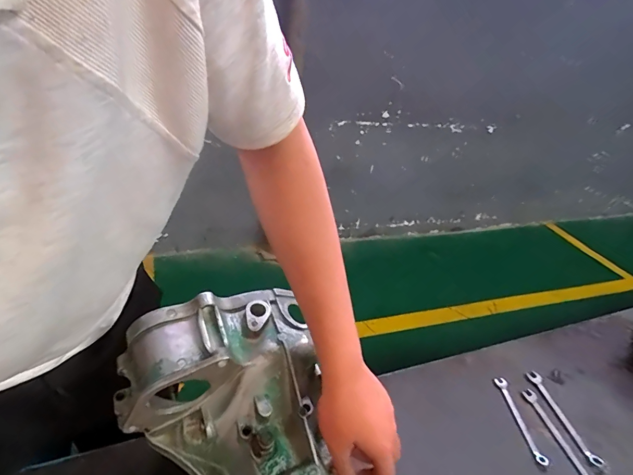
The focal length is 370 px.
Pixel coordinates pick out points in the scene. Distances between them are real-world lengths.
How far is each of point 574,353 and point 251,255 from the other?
1.45 meters

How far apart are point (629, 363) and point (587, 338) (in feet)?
0.27

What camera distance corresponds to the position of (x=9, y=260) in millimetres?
204

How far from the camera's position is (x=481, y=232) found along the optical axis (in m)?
2.58

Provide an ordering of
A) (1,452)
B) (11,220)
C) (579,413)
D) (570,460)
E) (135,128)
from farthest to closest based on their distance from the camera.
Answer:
(579,413) → (570,460) → (1,452) → (135,128) → (11,220)

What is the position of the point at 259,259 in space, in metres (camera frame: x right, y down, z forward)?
(-0.307, 0.114, 1.963)

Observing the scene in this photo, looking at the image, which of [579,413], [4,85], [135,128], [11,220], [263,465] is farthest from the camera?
[579,413]

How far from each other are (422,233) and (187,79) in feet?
7.45

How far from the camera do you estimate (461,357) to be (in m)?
0.77

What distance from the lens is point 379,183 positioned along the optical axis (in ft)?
7.00

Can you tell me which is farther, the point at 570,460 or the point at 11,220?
the point at 570,460

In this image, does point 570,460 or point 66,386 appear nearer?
point 66,386

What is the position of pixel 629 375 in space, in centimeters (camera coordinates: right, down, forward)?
(64.3, 28.5, 81.7)

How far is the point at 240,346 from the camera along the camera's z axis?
0.40m

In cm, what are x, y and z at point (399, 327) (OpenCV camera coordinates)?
(37.7, 41.4, 176.6)

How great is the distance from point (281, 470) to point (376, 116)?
1.75 metres

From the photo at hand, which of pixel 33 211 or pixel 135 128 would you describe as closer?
pixel 33 211

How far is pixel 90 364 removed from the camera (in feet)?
1.44

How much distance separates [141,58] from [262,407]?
13.29 inches

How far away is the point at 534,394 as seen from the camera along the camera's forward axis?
2.383 feet

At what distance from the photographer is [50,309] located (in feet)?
0.82

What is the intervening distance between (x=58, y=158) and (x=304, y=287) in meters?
0.24

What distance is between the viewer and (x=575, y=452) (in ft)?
2.14
